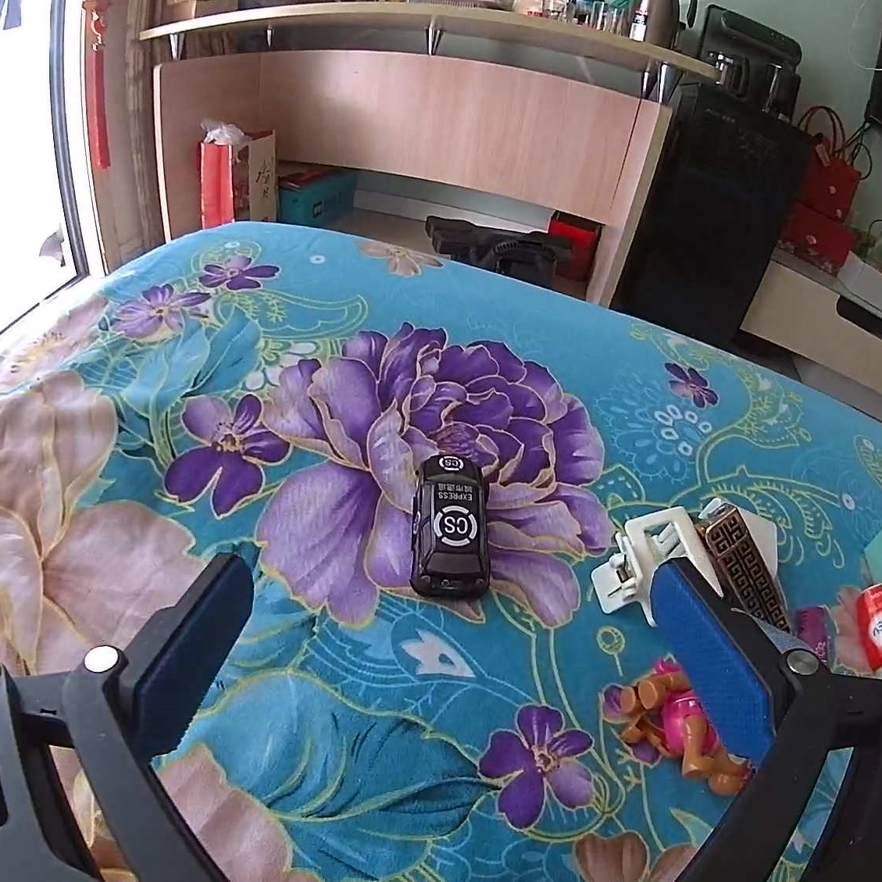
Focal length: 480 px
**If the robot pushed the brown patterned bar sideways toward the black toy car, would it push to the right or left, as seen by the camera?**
left

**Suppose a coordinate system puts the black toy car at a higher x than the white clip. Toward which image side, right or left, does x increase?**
left

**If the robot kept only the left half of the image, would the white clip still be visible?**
no

